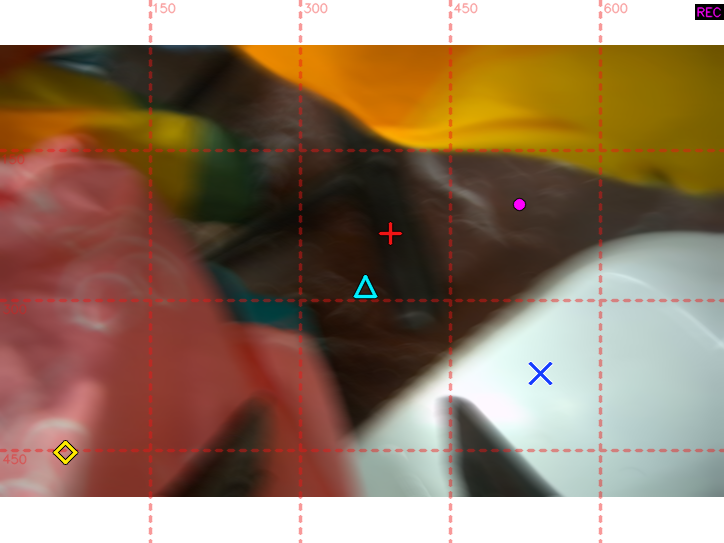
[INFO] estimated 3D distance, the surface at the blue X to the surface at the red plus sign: 13.4 cm.
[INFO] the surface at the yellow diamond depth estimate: 7.5 cm.
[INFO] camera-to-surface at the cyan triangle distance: 22.7 cm.
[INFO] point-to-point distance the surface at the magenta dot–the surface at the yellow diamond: 24.0 cm.
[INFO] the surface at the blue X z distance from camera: 17.2 cm.
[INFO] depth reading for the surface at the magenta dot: 17.4 cm.
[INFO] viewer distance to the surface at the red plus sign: 17.2 cm.
